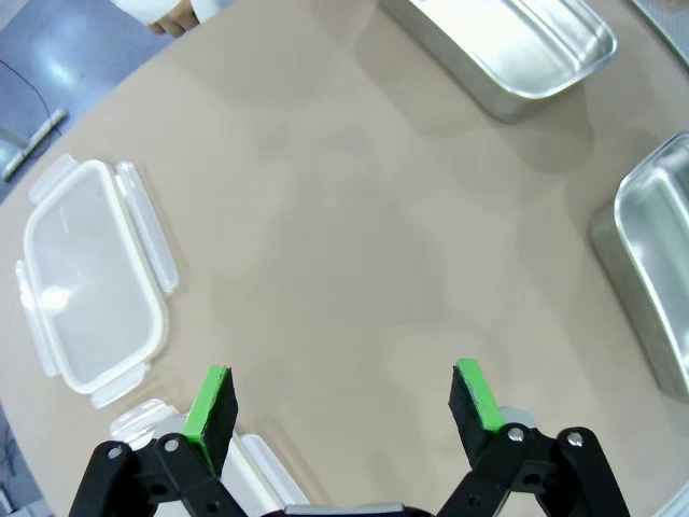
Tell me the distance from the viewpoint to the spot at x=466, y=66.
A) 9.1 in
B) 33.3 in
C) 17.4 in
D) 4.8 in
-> A) 9.1 in
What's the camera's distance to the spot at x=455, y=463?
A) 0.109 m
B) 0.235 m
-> B) 0.235 m
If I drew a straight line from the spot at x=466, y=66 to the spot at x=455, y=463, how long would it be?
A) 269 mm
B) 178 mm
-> A) 269 mm
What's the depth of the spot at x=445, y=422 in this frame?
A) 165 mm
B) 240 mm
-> B) 240 mm
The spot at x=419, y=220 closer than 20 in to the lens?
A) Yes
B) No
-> A) Yes
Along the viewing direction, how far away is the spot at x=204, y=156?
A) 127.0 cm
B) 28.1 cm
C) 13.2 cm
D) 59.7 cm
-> B) 28.1 cm
